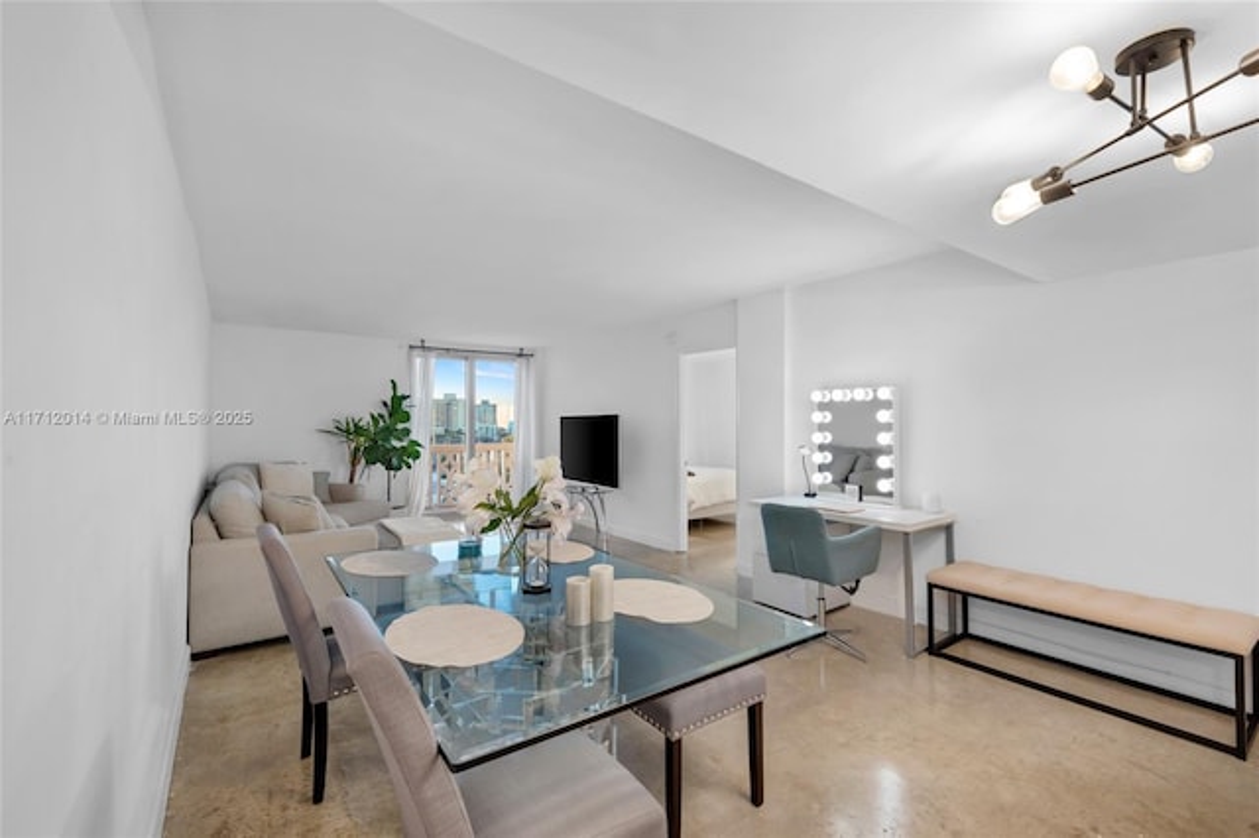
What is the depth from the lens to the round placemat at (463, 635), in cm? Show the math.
Opposite edges: (384, 635), (525, 635)
Actual span across the view ≈ 38.9 cm
Apparent span = 525 - 384 = 141 px
Focal length ≈ 550 px
Depth = focal length × actual span / apparent span = 550 × 38.9 / 141 = 151.7 cm
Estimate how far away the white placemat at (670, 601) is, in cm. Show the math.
Opposite edges: (613, 593), (713, 611)
Actual span across the view ≈ 33.6 cm
Apparent span = √((713 - 613)² + (611 - 593)²) = 102 px
Depth = focal length × actual span / apparent span = 550 × 33.6 / 102 = 181.2 cm
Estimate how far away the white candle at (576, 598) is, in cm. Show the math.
Opposite edges: (578, 575), (578, 627)
Actual span across the view ≈ 15.2 cm
Apparent span = 627 - 575 = 52 px
Depth = focal length × actual span / apparent span = 550 × 15.2 / 52 = 160.8 cm
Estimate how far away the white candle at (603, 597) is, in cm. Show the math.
Opposite edges: (600, 563), (604, 623)
Actual span across the view ≈ 17.9 cm
Apparent span = √((604 - 600)² + (623 - 563)²) = 60 px
Depth = focal length × actual span / apparent span = 550 × 17.9 / 60 = 164.1 cm
